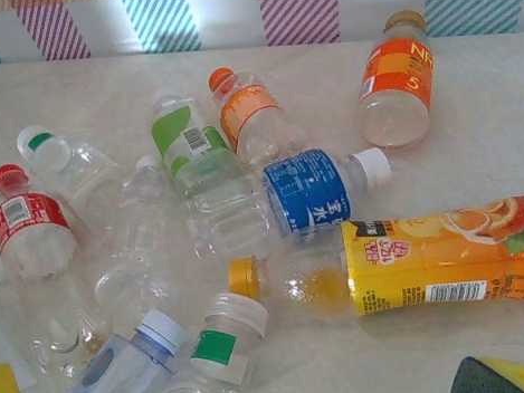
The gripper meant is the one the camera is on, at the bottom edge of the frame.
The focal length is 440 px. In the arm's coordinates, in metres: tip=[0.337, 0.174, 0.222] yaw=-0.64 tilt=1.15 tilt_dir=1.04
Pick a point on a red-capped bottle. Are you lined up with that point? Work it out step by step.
Red-capped bottle: at (32, 227)
Where the gripper would land, going straight down: below the image
Error right in the image ≈ -0.204 m
Error up in the image ≈ 0.190 m
Image right, in the arm's axes = (cos(yaw), sin(yaw)) = (cos(-0.64), sin(-0.64)) = (0.802, -0.597)
Image up, in the arm's axes = (-sin(yaw), cos(yaw)) = (0.597, 0.802)
Move = error right · image right + error up · image up = -0.204 · (0.802, -0.597) + 0.190 · (0.597, 0.802) = (-0.050, 0.274) m
New position = tip + move = (0.337, 0.174) + (-0.050, 0.274) = (0.287, 0.448) m
Length of the move = √((-0.050)² + 0.274²) = 0.279 m
Lined up (within 0.02 m)? 0.279 ≥ 0.02, so no
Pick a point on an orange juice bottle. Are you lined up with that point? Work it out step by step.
Orange juice bottle: at (446, 261)
Where the gripper would land, going straight down: below the image
Error right in the image ≈ 0.093 m
Error up in the image ≈ 0.110 m
Image right, in the arm's axes = (cos(yaw), sin(yaw)) = (cos(-0.64), sin(-0.64)) = (0.802, -0.597)
Image up, in the arm's axes = (-sin(yaw), cos(yaw)) = (0.597, 0.802)
Move = error right · image right + error up · image up = 0.093 · (0.802, -0.597) + 0.110 · (0.597, 0.802) = (0.140, 0.033) m
New position = tip + move = (0.337, 0.174) + (0.140, 0.033) = (0.477, 0.207) m
Length of the move = √(0.140² + 0.033²) = 0.144 m
Lined up (within 0.02 m)? 0.144 ≥ 0.02, so no
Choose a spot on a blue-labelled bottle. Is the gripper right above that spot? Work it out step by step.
Blue-labelled bottle: at (306, 200)
Where the gripper would land, going straight down: below the image
Error right in the image ≈ 0.018 m
Error up in the image ≈ 0.173 m
Image right, in the arm's axes = (cos(yaw), sin(yaw)) = (cos(-0.64), sin(-0.64)) = (0.802, -0.597)
Image up, in the arm's axes = (-sin(yaw), cos(yaw)) = (0.597, 0.802)
Move = error right · image right + error up · image up = 0.018 · (0.802, -0.597) + 0.173 · (0.597, 0.802) = (0.118, 0.128) m
New position = tip + move = (0.337, 0.174) + (0.118, 0.128) = (0.455, 0.302) m
Length of the move = √(0.118² + 0.128²) = 0.174 m
Lined up (within 0.02 m)? 0.174 ≥ 0.02, so no
